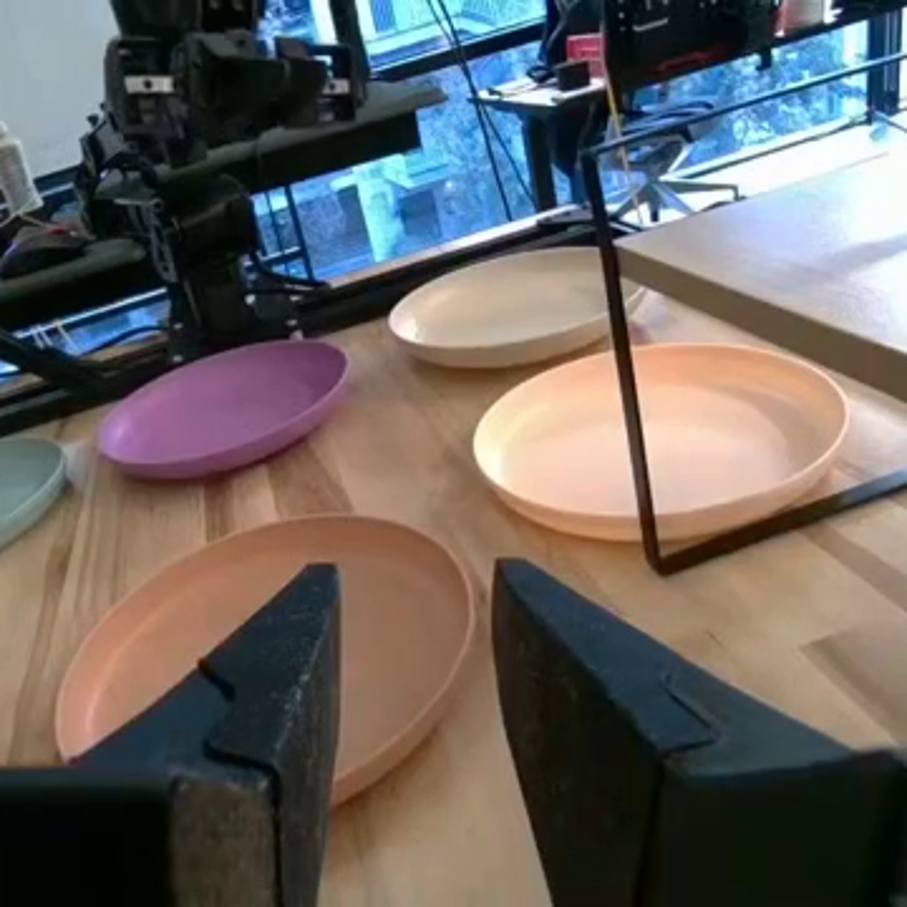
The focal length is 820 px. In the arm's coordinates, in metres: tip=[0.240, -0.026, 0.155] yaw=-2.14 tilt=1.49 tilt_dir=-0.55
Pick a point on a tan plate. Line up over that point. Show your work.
Tan plate: pixel (406, 588)
Spot straight below the gripper: below the image
Error right in the image ≈ -0.020 m
Error up in the image ≈ 0.234 m
Image right, in the arm's axes = (cos(yaw), sin(yaw)) = (cos(-2.14), sin(-2.14)) = (-0.539, -0.842)
Image up, in the arm's axes = (-sin(yaw), cos(yaw)) = (0.842, -0.539)
Move = error right × image right + error up × image up = -0.020 × (-0.539, -0.842) + 0.234 × (0.842, -0.539) = (0.208, -0.109) m
New position = tip + move = (0.240, -0.026) + (0.208, -0.109) = (0.448, -0.135) m
Distance to move = √(0.208² + (-0.109)²) = 0.235 m
Lined up before moving (within 0.02 m)? 0.235 ≥ 0.02, so no
